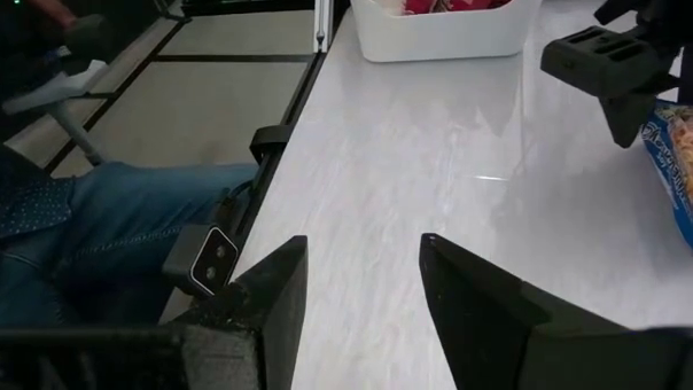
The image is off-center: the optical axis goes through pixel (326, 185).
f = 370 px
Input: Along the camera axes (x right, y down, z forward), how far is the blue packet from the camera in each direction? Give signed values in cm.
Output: (24.5, -3.7, 26.6)
